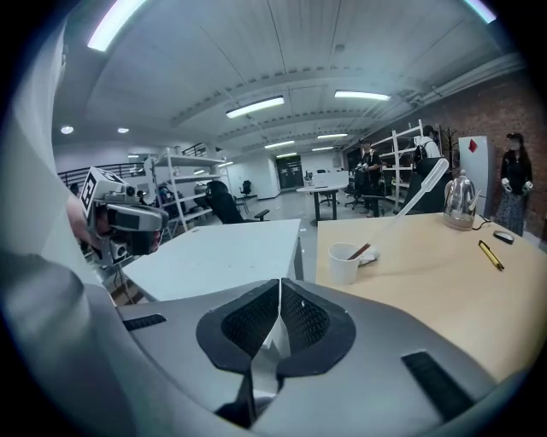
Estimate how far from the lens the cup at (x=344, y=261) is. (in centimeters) 22.4 centimeters
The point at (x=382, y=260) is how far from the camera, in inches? 11.0 inches
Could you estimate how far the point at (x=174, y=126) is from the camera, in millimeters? 2123 millimeters
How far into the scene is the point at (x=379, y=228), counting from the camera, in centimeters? 44.0 centimeters
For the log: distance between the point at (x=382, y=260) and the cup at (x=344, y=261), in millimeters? 161 millimeters
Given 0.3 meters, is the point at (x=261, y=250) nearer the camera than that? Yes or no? No
